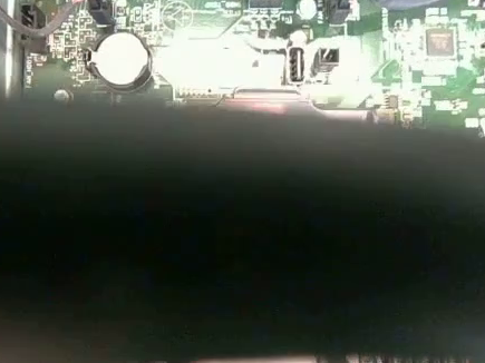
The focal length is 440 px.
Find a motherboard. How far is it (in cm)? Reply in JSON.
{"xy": [477, 66], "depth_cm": 17.0}
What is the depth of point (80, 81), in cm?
17.1
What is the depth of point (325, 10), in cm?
17.2
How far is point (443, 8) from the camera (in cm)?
17.2
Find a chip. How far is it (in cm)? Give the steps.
Position in the image: (438, 38)
Opposite edges: (426, 42), (454, 42)
Apparent span = 454 - 426 = 28 px
Real span ≈ 1.1 cm
Distance from the camera = focal length × real span / apparent span = 440 × 1.1 / 28 = 17.3 cm
